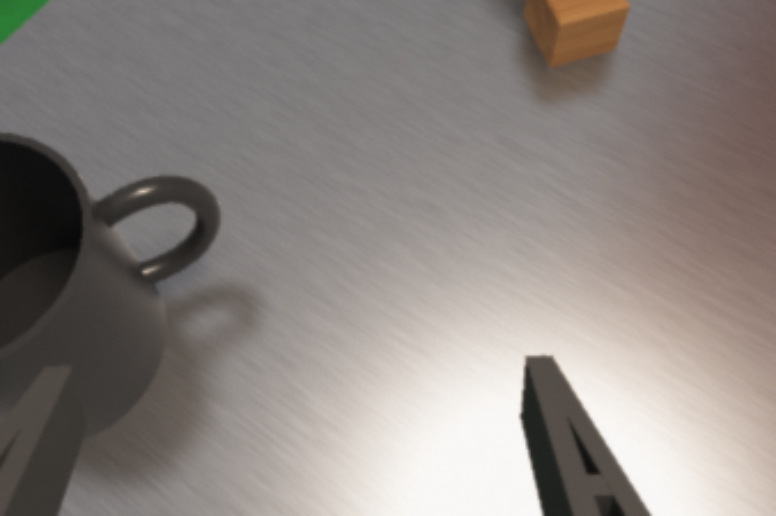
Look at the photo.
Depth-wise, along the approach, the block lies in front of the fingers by 25.3 centimeters.
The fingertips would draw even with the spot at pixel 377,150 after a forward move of 23.3 centimeters.
